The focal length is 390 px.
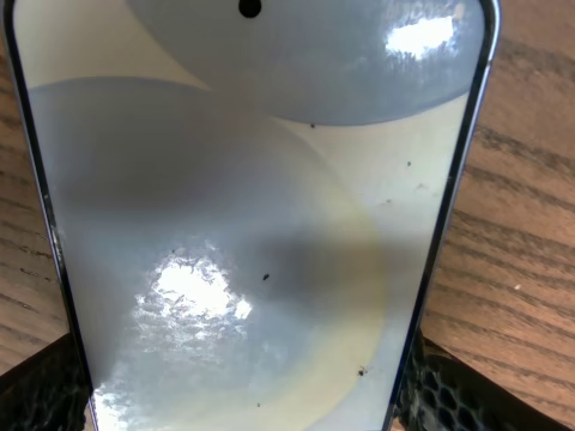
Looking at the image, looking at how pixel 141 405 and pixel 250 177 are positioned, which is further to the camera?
pixel 141 405

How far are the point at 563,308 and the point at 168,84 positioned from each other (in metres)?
0.110

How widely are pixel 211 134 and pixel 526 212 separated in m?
0.073

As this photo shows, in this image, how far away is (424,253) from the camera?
0.254 ft

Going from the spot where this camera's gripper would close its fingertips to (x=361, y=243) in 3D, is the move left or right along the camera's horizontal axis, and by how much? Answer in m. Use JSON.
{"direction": "right", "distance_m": 0.024}

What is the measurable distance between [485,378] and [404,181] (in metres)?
0.038

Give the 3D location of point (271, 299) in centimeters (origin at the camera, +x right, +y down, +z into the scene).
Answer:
(-0.3, 1.7, 7.9)

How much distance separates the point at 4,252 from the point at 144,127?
50mm

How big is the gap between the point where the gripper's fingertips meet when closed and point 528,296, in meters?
0.072

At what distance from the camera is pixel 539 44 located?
0.252 ft

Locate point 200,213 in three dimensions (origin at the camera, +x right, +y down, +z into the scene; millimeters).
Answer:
(-16, 0, 70)

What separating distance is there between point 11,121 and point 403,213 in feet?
0.252

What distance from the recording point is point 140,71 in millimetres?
60

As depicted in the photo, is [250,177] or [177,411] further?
[177,411]

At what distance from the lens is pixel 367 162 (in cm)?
6.9

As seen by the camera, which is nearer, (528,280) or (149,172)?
(149,172)

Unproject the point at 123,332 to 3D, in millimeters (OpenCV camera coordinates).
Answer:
(-35, 25, 80)

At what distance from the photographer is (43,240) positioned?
82 mm

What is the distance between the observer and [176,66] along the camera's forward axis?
0.060m

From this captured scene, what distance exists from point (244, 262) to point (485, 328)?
0.071 metres

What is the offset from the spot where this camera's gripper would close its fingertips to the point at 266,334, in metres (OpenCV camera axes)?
(0.006, -0.008, -0.011)

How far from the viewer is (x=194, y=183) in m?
0.068

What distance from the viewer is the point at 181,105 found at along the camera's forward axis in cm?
6.2

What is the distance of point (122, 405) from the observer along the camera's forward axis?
0.089m
